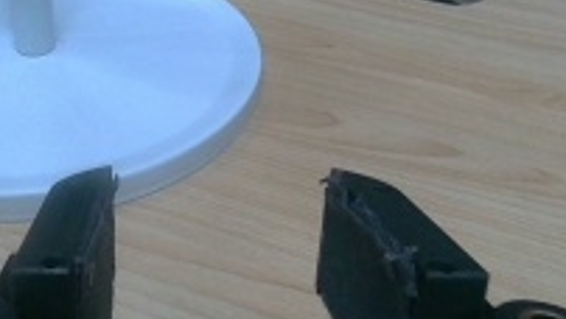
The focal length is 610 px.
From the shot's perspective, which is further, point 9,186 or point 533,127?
point 533,127

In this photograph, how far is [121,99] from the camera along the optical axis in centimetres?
25.0

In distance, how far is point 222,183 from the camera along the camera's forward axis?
0.234 m

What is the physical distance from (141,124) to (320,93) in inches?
3.58

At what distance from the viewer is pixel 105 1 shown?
318 millimetres

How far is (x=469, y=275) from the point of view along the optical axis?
0.077m

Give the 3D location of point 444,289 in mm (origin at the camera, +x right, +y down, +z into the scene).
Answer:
(18, 15, 76)

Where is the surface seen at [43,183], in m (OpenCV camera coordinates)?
(-0.084, 0.008, 0.204)

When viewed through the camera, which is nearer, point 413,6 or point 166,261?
point 166,261

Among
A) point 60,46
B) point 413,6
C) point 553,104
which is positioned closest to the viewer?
point 60,46

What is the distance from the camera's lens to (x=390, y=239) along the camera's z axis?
0.274 feet

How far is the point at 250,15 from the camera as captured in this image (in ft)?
1.133

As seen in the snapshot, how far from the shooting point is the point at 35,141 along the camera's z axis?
0.727 feet

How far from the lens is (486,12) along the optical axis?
0.379 meters

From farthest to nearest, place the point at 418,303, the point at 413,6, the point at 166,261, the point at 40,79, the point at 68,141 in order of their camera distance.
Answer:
the point at 413,6 > the point at 40,79 > the point at 68,141 > the point at 166,261 > the point at 418,303

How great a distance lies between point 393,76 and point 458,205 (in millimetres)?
89

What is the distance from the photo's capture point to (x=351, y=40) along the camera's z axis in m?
0.334

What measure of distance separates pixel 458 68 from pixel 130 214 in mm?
187

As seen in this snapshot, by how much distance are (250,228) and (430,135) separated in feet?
0.322

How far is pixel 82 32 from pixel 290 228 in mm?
151

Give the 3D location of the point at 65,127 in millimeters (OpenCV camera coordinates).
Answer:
(-86, -13, 231)

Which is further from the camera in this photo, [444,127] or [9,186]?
[444,127]

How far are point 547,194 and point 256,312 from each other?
5.11 inches
